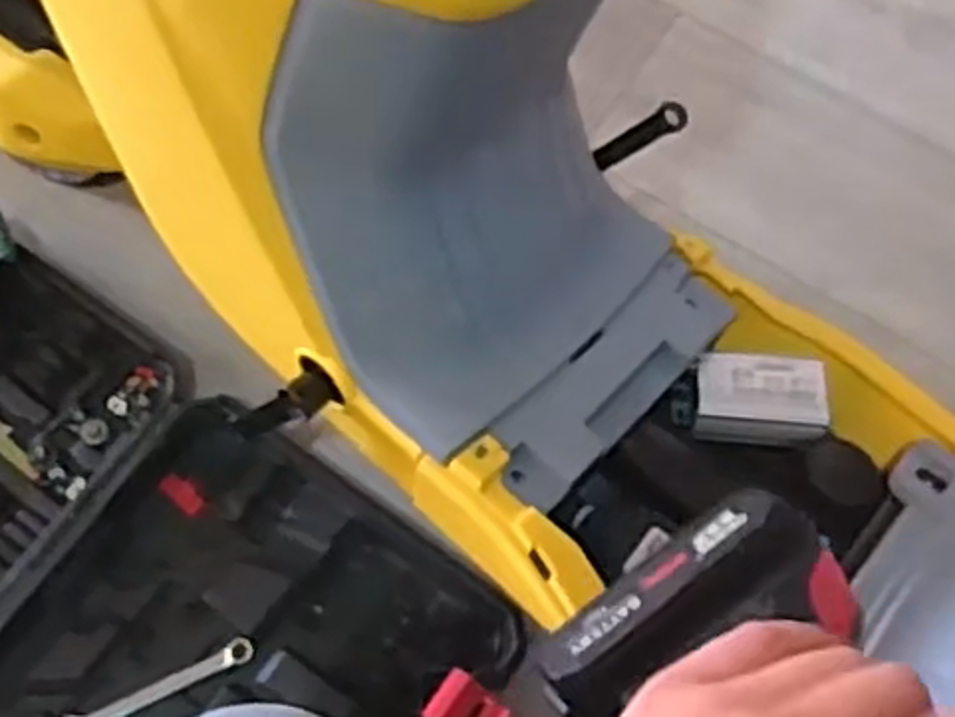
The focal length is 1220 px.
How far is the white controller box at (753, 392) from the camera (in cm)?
77.6
